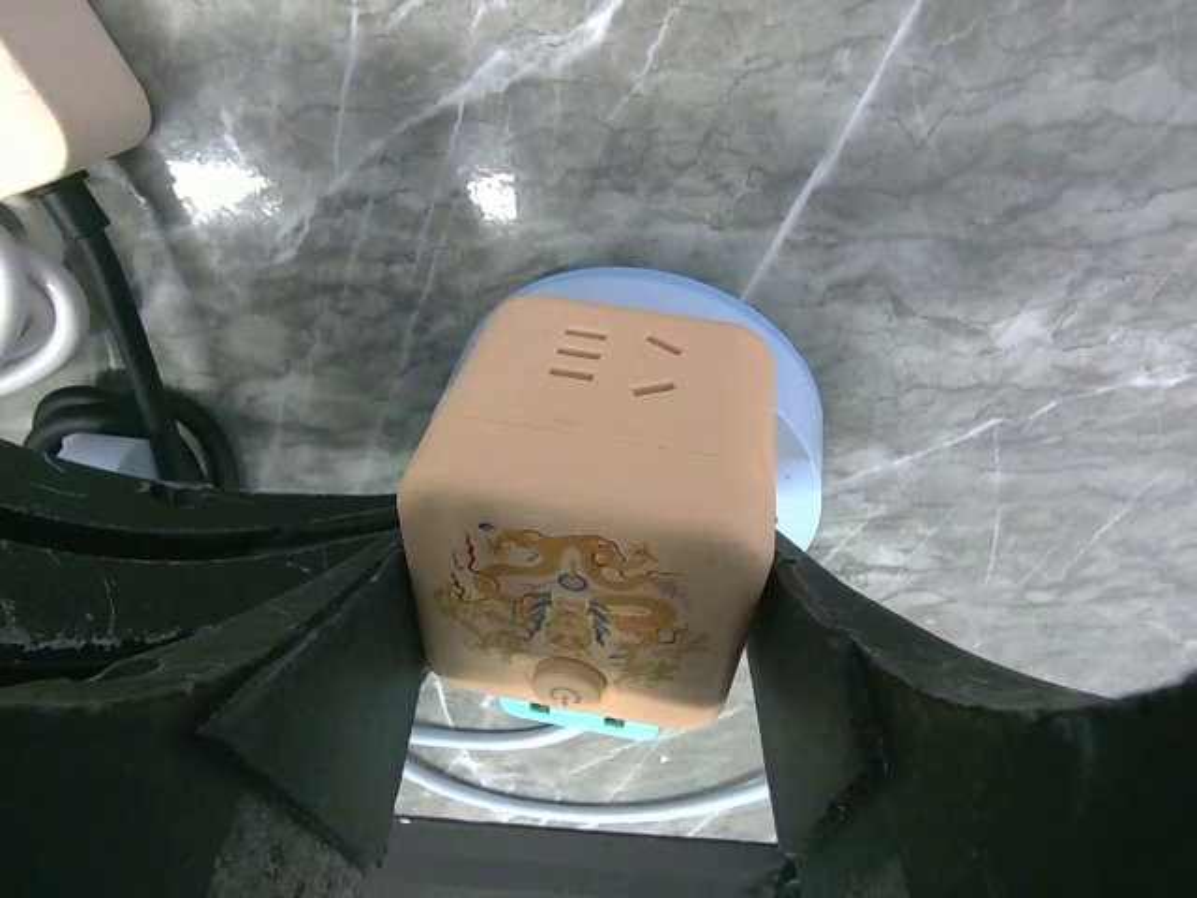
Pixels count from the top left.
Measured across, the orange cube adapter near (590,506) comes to 56 millimetres.
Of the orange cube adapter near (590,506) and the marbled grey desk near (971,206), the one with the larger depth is the marbled grey desk.
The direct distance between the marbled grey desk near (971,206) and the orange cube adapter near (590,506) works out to 127 millimetres.
